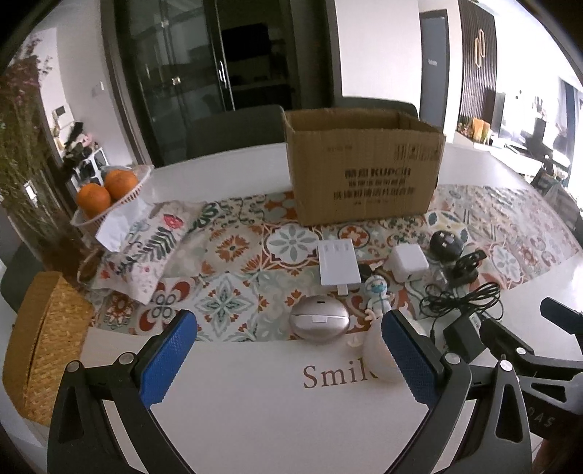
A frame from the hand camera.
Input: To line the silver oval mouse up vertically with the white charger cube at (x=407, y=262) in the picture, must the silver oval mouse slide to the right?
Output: yes
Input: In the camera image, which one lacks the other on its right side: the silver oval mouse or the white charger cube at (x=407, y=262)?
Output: the white charger cube
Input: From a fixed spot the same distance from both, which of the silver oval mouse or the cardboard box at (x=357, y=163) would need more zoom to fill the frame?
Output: the silver oval mouse
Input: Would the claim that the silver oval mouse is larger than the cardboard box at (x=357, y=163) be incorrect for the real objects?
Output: yes
